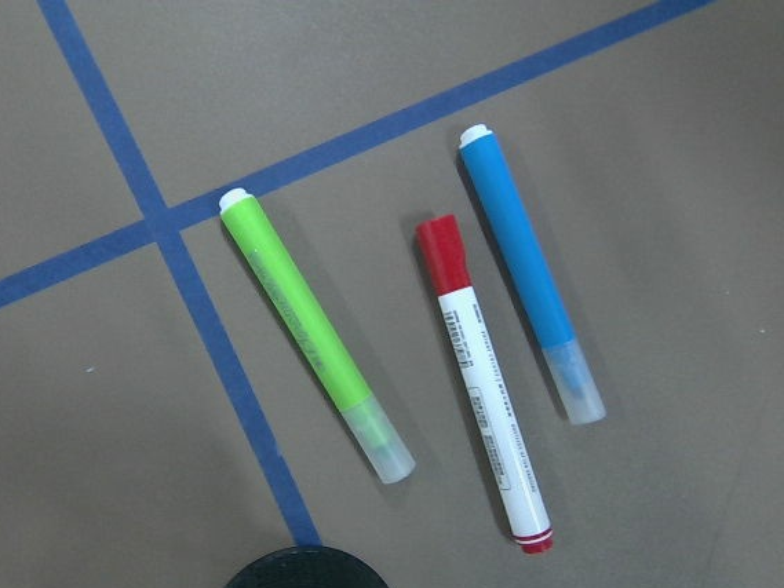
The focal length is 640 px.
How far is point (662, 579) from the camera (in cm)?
28.2
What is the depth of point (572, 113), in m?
0.284
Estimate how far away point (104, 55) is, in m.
0.257
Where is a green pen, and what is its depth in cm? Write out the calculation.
Pixel: (243, 216)
Opposite edges: (228, 191), (400, 478)
Apparent size = √((400 - 228)² + (478 - 191)²) = 335 px
Real size ≈ 13.2 cm
Distance = focal length · real size / apparent size = 640 · 13.2 / 335 = 25.2 cm
